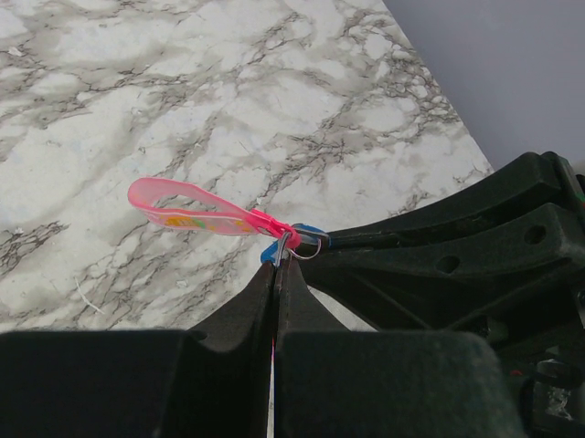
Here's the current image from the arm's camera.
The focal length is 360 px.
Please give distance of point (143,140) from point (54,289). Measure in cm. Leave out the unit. 16.6
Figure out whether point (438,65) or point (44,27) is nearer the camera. point (44,27)
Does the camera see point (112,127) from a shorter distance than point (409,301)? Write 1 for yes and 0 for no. 0
